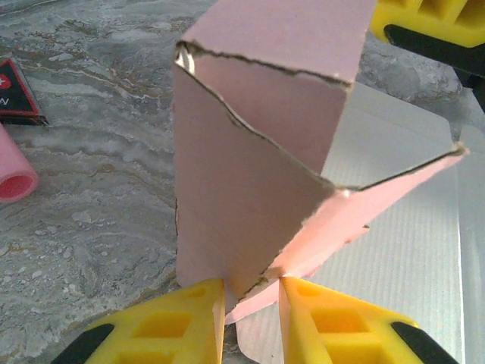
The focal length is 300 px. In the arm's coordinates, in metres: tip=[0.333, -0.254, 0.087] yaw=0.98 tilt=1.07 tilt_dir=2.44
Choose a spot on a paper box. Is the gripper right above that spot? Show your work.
Paper box: pixel (238, 163)
Spot straight below the gripper: (250, 294)
Gap right in the image ≈ -0.012 m
Gap up in the image ≈ 0.010 m
Image right, in the arm's axes = (cos(yaw), sin(yaw)) = (cos(0.98), sin(0.98)) = (0.557, 0.830)
Image up, in the arm's axes = (-sin(yaw), cos(yaw)) = (-0.830, 0.557)
Move = gap right × image right + gap up × image up = -0.012 × (0.557, 0.830) + 0.010 × (-0.830, 0.557) = (-0.015, -0.004) m
Target = tip + move = (0.333, -0.254) + (-0.015, -0.004) = (0.318, -0.258) m
Distance to move = √((-0.015)² + (-0.004)²) = 0.016 m
Lined up (within 0.02 m)? 0.016 < 0.02, so yes
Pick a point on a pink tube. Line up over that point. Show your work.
Pink tube: pixel (19, 178)
Spot straight below the gripper: (250, 294)
Gap right in the image ≈ -0.108 m
Gap up in the image ≈ 0.060 m
Image right, in the arm's axes = (cos(yaw), sin(yaw)) = (cos(0.98), sin(0.98)) = (0.557, 0.830)
Image up, in the arm's axes = (-sin(yaw), cos(yaw)) = (-0.830, 0.557)
Move = gap right × image right + gap up × image up = -0.108 × (0.557, 0.830) + 0.060 × (-0.830, 0.557) = (-0.110, -0.056) m
Target = tip + move = (0.333, -0.254) + (-0.110, -0.056) = (0.223, -0.310) m
Distance to move = √((-0.110)² + (-0.056)²) = 0.123 m
Lined up before moving (within 0.02 m)? 0.123 ≥ 0.02, so no
